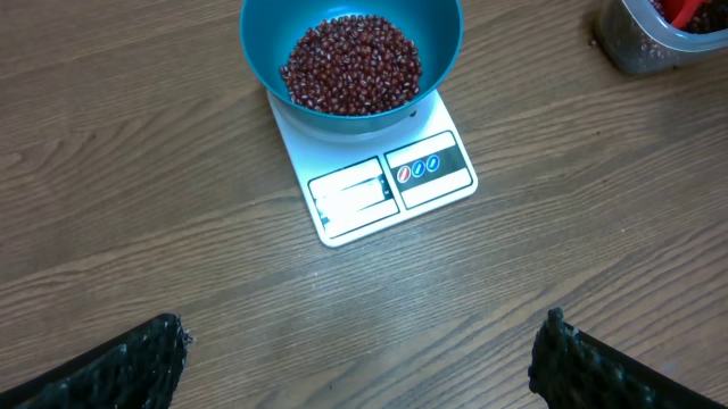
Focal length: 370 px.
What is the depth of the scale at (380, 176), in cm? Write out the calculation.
True size ≈ 15.0 cm
Edge pixels: (296, 172), (448, 115)
Size in pixels = √((448 − 296)² + (172 − 115)²) = 162 px
Distance = focal length × true size ÷ size in pixels = 370 × 15.0 ÷ 162 = 34.3 cm
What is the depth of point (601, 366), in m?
0.071
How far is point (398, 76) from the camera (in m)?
0.324
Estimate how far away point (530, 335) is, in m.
0.316
